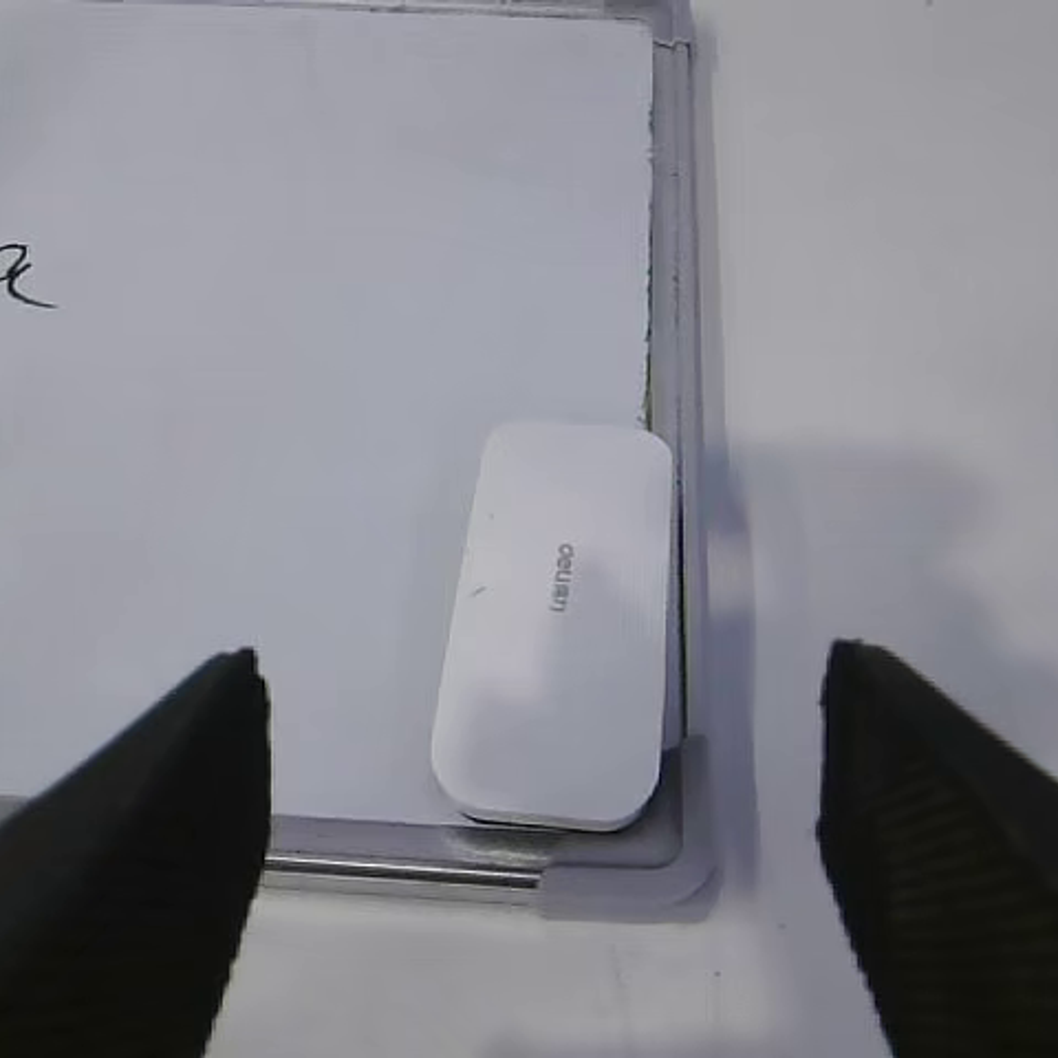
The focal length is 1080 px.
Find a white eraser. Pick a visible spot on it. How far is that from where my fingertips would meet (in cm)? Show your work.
Where the fingertips would meet: at (541, 715), depth ≈ 12.1 cm
White eraser: at (558, 629), depth ≈ 30.4 cm
Ahead = object depth - fingertip depth = 30.4 - 12.1 = 18.3 cm
Right of the fingertips ≈ 0.3 cm
Down from the fingertips ≈ 1.4 cm
Total distance = √(ahead² + right² + down²) = √(18.3² + 0.3² + 1.4²) = 18.4 cm
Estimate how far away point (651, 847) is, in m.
0.294
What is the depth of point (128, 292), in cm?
43.2
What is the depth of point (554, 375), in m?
0.406
